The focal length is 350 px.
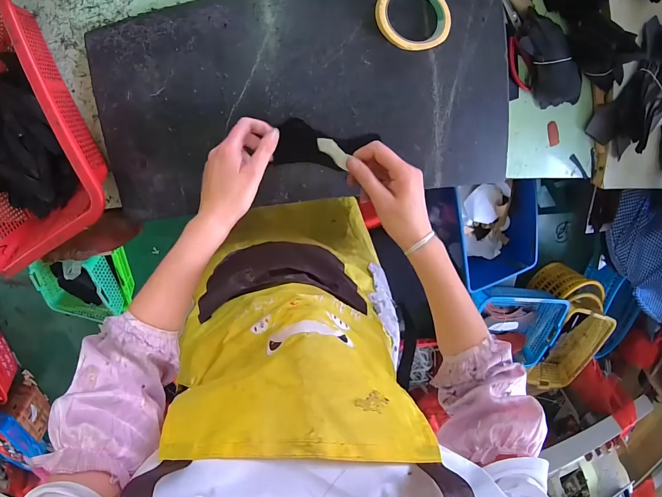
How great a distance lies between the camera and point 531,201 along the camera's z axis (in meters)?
0.910

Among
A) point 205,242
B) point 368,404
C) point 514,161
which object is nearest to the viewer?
point 368,404

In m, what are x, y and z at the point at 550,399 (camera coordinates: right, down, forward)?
(1.463, 0.974, 1.793)

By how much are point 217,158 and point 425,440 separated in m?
0.326

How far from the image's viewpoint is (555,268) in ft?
5.146

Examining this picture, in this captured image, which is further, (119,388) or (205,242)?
(205,242)

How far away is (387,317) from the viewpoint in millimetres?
518

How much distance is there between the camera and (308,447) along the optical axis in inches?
7.13

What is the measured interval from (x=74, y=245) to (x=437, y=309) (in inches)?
22.54

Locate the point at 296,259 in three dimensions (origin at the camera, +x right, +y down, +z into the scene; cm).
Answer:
(-4.5, 1.4, 46.8)

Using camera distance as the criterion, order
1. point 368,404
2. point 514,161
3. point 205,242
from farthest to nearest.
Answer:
1. point 514,161
2. point 205,242
3. point 368,404

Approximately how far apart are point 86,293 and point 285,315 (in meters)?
1.242

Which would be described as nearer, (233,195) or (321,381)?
(321,381)

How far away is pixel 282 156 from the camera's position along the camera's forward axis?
0.449 metres

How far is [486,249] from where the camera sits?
1.070m

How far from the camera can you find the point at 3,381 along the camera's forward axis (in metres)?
1.457

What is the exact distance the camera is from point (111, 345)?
269 mm

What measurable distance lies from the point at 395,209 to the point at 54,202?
49.7cm

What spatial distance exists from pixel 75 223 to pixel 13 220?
0.742 feet

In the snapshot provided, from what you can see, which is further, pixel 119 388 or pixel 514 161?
pixel 514 161

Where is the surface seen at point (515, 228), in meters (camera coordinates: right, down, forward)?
(0.608, -0.056, 1.032)

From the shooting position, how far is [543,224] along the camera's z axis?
5.108 feet

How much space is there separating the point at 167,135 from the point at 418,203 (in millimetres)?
331
